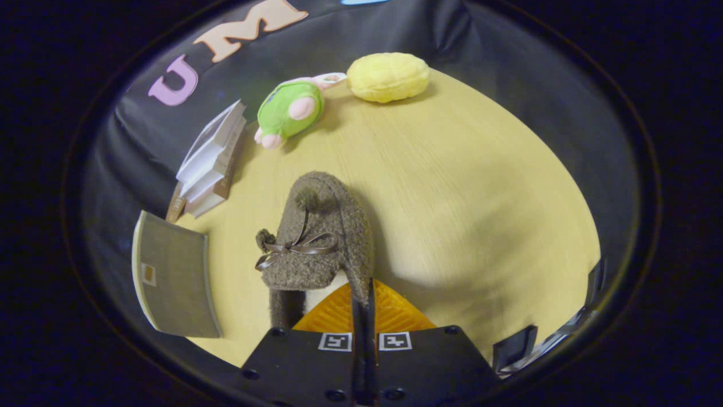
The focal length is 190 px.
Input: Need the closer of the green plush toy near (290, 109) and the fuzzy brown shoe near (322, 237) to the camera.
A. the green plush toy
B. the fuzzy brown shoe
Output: B.
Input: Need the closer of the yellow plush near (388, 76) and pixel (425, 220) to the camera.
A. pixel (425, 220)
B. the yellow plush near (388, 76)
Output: A.
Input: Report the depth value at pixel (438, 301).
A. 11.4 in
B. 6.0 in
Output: B.
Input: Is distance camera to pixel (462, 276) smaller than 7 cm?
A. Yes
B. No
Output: B.
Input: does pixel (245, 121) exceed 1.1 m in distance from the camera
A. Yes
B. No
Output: B.
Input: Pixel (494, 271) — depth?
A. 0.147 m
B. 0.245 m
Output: A.
